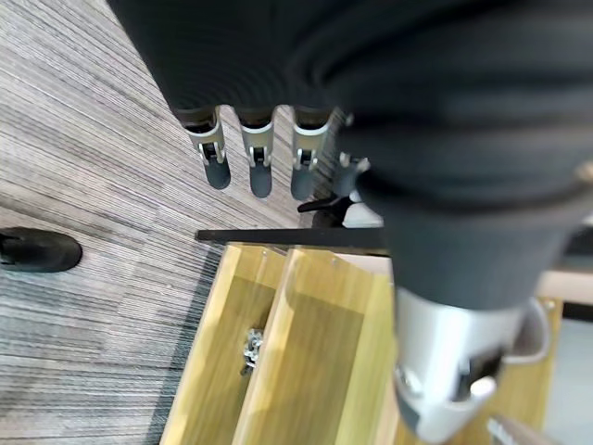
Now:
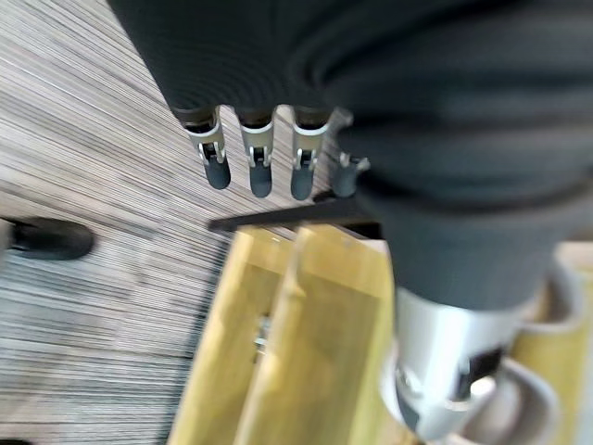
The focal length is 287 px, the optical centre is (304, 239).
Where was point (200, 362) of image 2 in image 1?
[189, 374]
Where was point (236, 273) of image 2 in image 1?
[225, 285]
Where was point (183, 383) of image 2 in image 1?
[171, 394]
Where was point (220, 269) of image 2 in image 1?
[208, 279]
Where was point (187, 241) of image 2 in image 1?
[175, 252]
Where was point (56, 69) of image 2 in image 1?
[43, 73]
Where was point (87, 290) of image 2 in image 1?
[72, 303]
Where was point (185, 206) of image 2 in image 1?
[174, 216]
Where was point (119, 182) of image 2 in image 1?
[107, 191]
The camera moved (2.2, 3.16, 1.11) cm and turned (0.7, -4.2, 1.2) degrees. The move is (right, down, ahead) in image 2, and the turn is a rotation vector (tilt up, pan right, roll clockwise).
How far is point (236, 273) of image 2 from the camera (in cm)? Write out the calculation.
In image 1: (225, 285)
Lens distortion: small
Corrected for the turn = (225, 285) rotated by (-0.7, 4.2, -1.2) degrees = (248, 289)
Shift in y = 289 − 273 = 16 px
Pixels from centre = 289 − 239 = 50 px
Depth = (focal length × move down − pixels from centre × move ahead) ÷ shift = (287 × 3.16 − 50 × 1.11) ÷ 16 = (906.92 − 55.5) ÷ 16 = 851.42 ÷ 16 = 53.2 cm
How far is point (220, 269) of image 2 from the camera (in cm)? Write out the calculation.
In image 1: (208, 279)
Lens distortion: small
Corrected for the turn = (208, 279) rotated by (-0.7, 4.2, -1.2) degrees = (232, 283)
Shift in y = 283 − 269 = 14 px
Pixels from centre = 283 − 239 = 44 px
Depth = (focal length × move down − pixels from centre × move ahead) ÷ shift = (287 × 3.16 − 44 × 1.11) ÷ 14 = (906.92 − 48.84) ÷ 14 = 858.08 ÷ 14 = 61.3 cm
